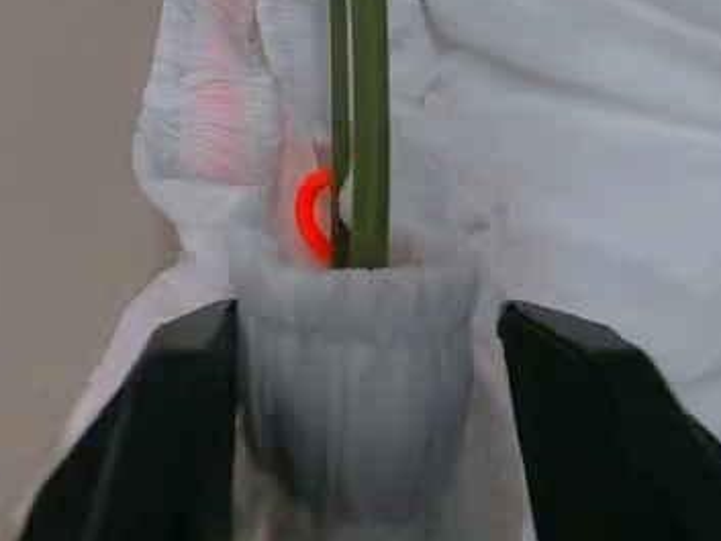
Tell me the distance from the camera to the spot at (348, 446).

It's roughly 8.6 cm from the lens.

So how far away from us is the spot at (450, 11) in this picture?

That's 23.1 cm.

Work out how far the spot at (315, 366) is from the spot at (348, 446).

~1.0 cm

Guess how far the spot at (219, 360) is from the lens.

Looks like 7.4 cm.

